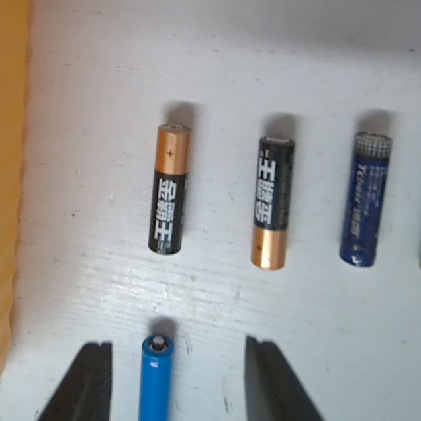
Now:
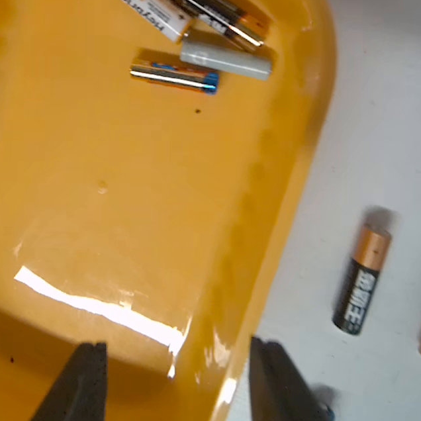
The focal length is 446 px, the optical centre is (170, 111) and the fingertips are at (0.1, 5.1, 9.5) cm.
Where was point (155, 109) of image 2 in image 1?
out of view
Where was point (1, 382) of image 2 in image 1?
out of view
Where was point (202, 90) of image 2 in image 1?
out of view
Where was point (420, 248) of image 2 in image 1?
[235, 140]
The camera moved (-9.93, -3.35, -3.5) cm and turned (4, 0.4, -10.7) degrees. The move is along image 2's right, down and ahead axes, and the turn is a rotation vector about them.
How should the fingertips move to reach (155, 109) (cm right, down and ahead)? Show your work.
Same point in image 1: out of view, so can't triangulate
Depth ≈ 22.3 cm
Right of the camera = (x − centre x) × depth ÷ focal length = (155 − 170) × 22.3 ÷ 446 = -0.8 cm
Down from the camera = (y − centre y) × depth ÷ focal length = (109 − 111) × 22.3 ÷ 446 = -0.1 cm
From the fingertips = (right, down, depth) − fingertips = (-0.8, -0.1, 22.3) − (0.1, 5.1, 9.5) = (-0.9, -5.2, 12.8) cm
If I closed now, would that point be between the fingertips? no
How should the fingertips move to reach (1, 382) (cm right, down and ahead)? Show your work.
Same point in image 1: out of view, so can't triangulate
Depth ≈ 23.4 cm
Right of the camera ≈ -8.9 cm
Down from the camera ≈ 13.3 cm
From the fingertips = (right, down, depth) − fingertips = (-8.9, 13.3, 23.4) − (0.1, 5.1, 9.5) = (-9.0, 8.2, 13.9) cm
If I closed now, would that point be between the fingertips? no
